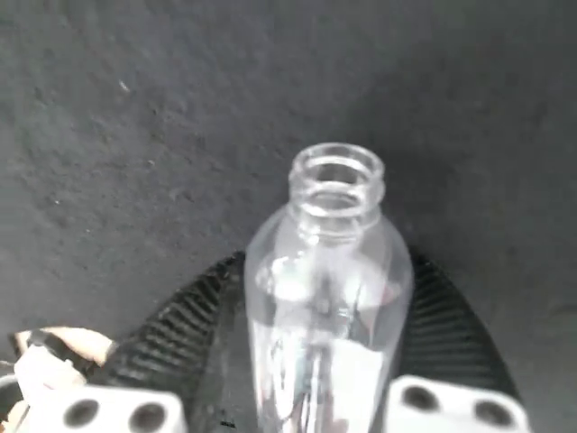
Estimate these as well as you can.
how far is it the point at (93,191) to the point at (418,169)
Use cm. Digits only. 10.4
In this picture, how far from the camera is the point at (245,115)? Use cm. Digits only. 10.5
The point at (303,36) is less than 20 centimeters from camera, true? Yes
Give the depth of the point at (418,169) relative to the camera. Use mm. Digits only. 102
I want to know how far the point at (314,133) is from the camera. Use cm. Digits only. 10.3
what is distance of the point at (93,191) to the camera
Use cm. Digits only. 13.8
